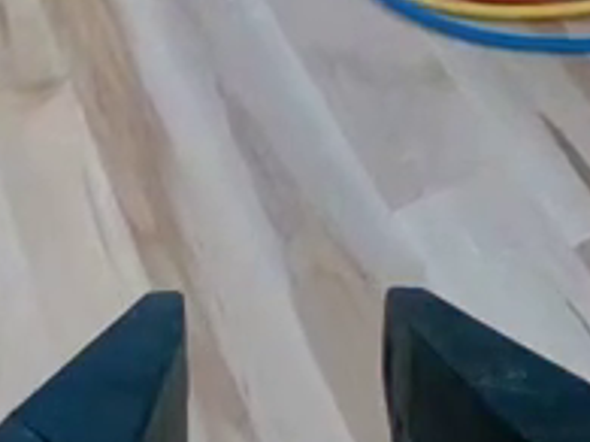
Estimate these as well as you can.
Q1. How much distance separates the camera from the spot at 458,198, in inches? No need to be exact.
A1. Approximately 13 in

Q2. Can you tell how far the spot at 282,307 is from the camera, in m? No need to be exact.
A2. Approximately 0.34 m

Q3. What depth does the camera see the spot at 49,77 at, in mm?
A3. Approximately 414 mm

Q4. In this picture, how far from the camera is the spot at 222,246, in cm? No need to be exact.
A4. Approximately 36 cm

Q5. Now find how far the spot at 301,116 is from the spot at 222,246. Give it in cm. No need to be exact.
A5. Approximately 6 cm

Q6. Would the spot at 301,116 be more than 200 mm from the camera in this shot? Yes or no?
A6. Yes

